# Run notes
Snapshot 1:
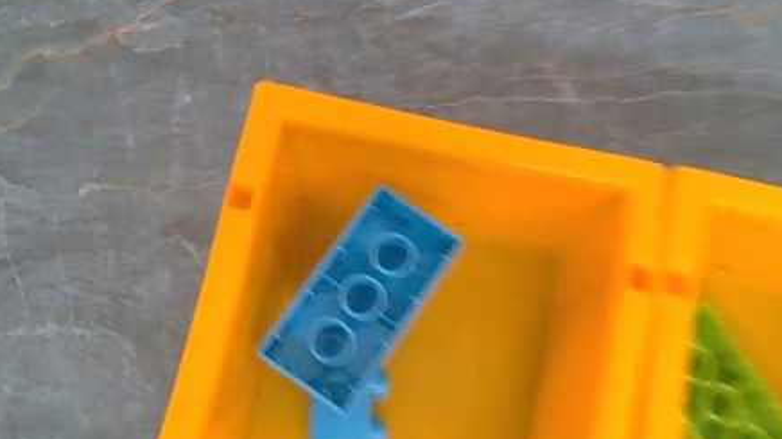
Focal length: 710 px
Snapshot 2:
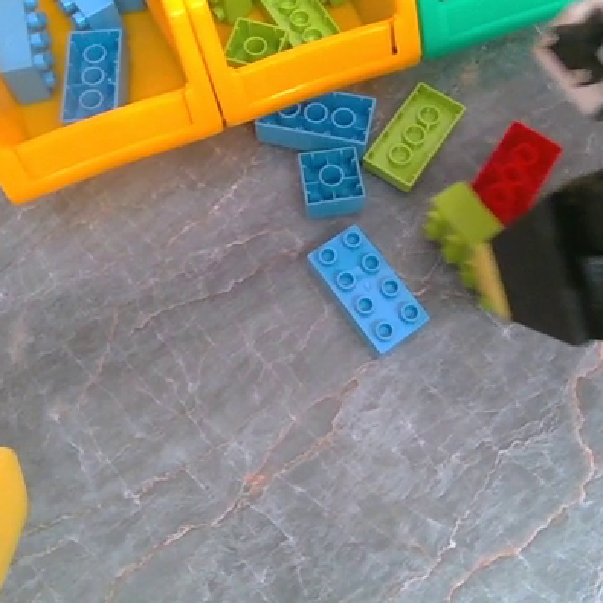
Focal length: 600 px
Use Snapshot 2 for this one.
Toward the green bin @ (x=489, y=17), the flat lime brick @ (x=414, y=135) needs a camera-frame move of 4cm right, 7cm up and 1cm back.
